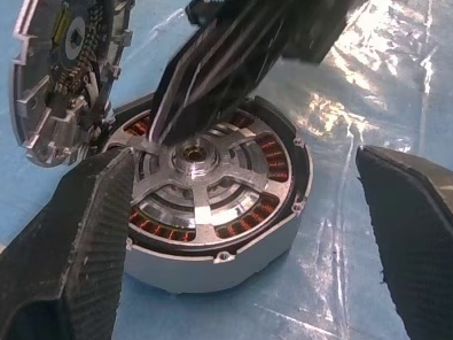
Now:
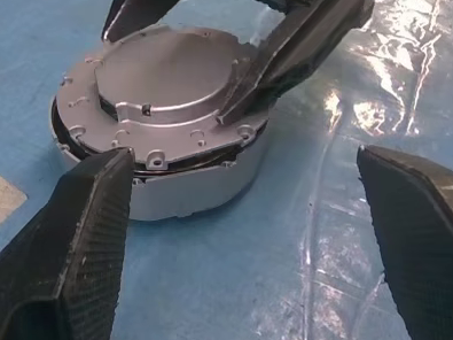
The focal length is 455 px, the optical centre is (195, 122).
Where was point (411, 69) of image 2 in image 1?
[414, 88]
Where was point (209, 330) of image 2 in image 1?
out of view
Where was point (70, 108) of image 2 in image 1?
moved
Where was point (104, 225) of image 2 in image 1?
on the gripper
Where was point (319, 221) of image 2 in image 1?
[344, 271]
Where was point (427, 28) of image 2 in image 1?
[423, 40]
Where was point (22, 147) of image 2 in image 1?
[23, 208]
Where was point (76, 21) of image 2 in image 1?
hidden
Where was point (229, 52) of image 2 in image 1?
moved
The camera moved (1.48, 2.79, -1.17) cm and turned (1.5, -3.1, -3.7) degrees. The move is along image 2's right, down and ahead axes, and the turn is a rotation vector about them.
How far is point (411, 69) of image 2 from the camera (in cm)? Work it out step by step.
In image 1: (414, 88)
Lens distortion: small
Corrected for the turn = (414, 88) rotated by (-1.5, 3.1, 3.7) degrees = (446, 115)
Disparity in y = 115 - 69 = 46 px
Pixels from centre = 115 - 122 = -7 px
Depth = (focal length * move down - pixels from centre * move ahead) / disparity = (455 * 2.79 - (-7) * (-1.17)) / 46 = (1269.45 - 8.19) / 46 = 1261.26 / 46 = 27.4 cm
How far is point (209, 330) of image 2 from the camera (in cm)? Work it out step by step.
In image 1: out of view, so can't triangulate
Depth ≈ 15.8 cm
